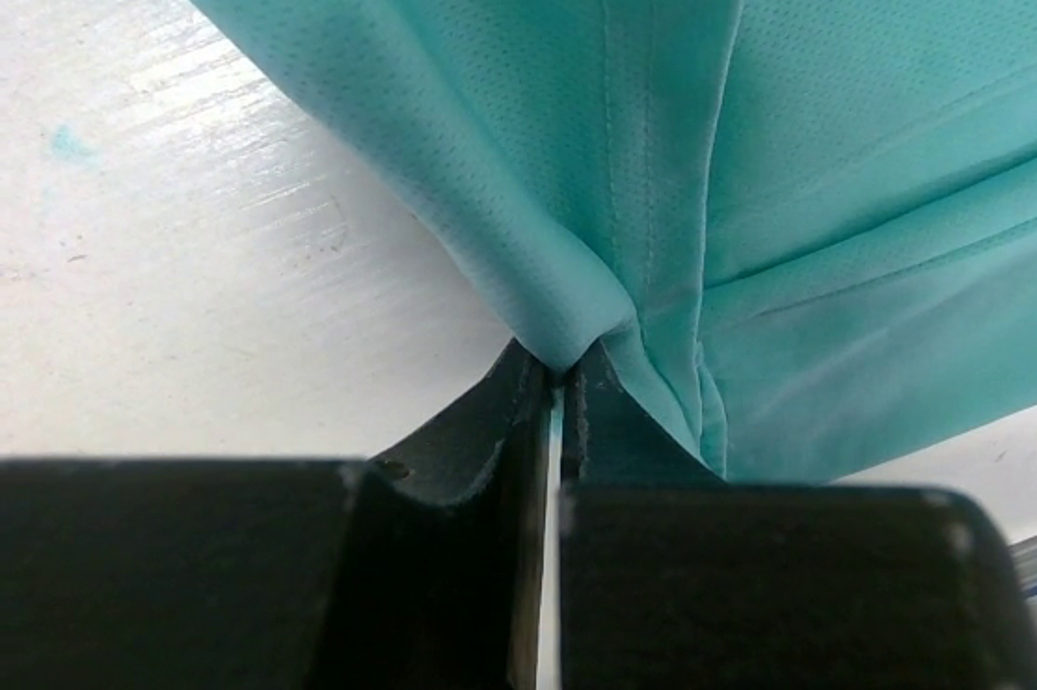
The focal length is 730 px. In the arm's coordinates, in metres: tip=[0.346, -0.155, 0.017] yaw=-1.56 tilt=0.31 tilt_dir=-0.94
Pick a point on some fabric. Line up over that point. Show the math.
Fabric: pixel (792, 99)
Spot straight below the gripper: (556, 314)
Error right in the picture ≈ 0.041 m
Error up in the picture ≈ 0.050 m
Picture right, in the arm's axes = (cos(yaw), sin(yaw)) = (cos(-1.56), sin(-1.56)) = (0.011, -1.000)
Picture up, in the arm's axes = (-sin(yaw), cos(yaw)) = (1.000, 0.011)
Move = error right · picture right + error up · picture up = 0.041 · (0.011, -1.000) + 0.050 · (1.000, 0.011) = (0.050, -0.040) m
Goal = tip + move = (0.346, -0.155) + (0.050, -0.040) = (0.396, -0.195) m
Distance to move = √(0.050² + (-0.040)²) = 0.064 m
Lined up before the move (within 0.02 m)? 0.064 ≥ 0.02, so no
